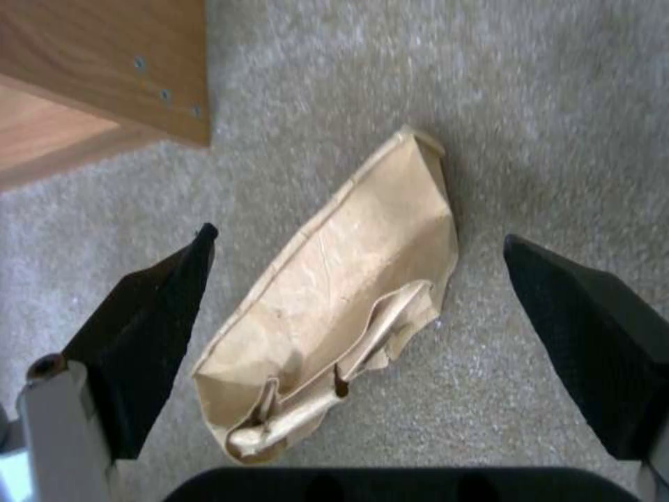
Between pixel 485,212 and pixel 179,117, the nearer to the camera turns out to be pixel 485,212.
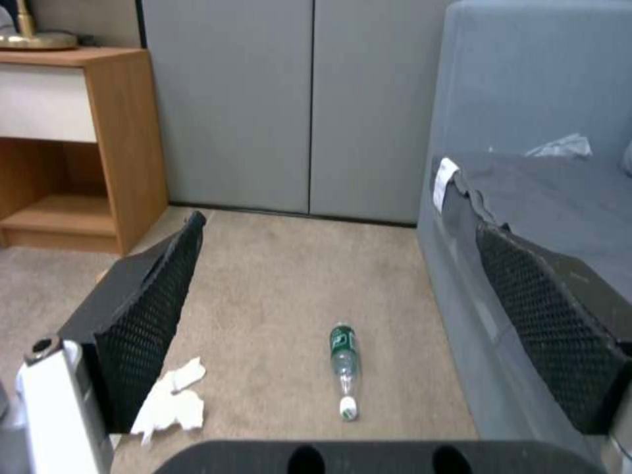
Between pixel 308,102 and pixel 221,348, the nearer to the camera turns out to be pixel 221,348.
